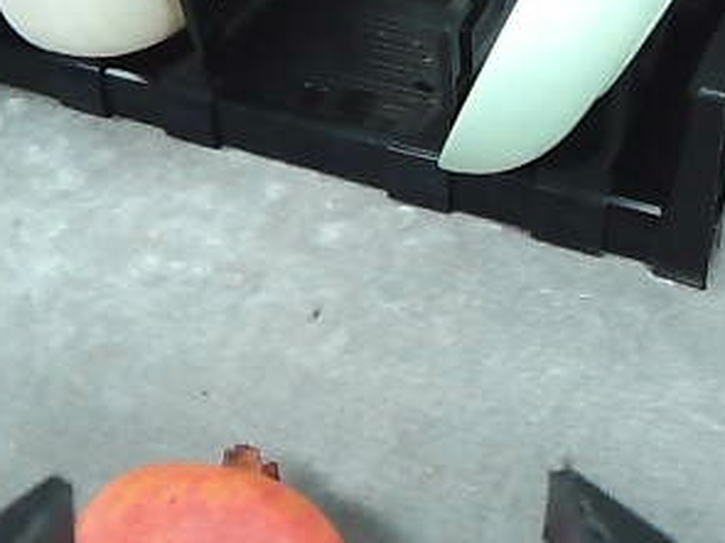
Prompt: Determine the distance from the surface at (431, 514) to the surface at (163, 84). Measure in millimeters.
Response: Around 183 millimeters.

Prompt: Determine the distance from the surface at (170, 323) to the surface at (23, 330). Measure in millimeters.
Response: Around 51 millimeters.

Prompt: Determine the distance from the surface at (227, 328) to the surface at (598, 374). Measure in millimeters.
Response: Around 115 millimeters.

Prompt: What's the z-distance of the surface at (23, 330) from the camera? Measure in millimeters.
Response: Around 364 millimeters.

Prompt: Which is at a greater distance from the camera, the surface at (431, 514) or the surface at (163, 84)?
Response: The surface at (163, 84).

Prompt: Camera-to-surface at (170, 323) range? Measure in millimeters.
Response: Around 357 millimeters.

